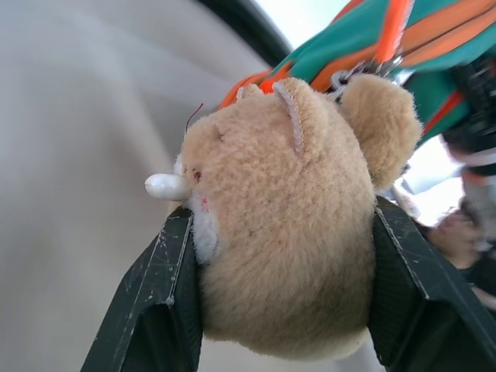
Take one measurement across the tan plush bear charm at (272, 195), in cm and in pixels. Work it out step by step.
Real size ~ 6.9 cm
Endpoints: (233, 341), (303, 82)
Apparent size = sqrt((303 - 233)**2 + (341 - 82)**2) = 268 px
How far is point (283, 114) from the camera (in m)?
0.079
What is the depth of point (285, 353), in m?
0.074
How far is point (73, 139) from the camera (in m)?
0.162
